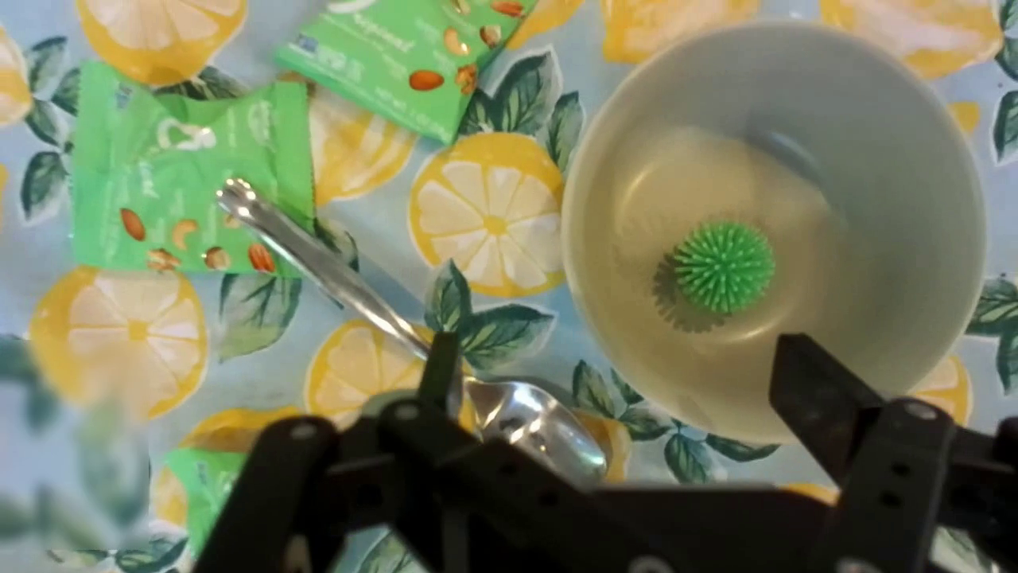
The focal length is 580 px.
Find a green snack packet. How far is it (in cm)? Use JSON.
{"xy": [127, 184], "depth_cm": 24.3}
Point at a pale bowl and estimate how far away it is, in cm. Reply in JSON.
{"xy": [899, 230], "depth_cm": 22.9}
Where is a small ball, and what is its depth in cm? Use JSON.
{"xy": [724, 267], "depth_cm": 23.8}
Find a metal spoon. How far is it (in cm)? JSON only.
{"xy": [361, 301], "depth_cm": 25.9}
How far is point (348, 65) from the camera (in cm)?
24.9
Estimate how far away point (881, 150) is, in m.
0.228
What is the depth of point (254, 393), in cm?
26.8
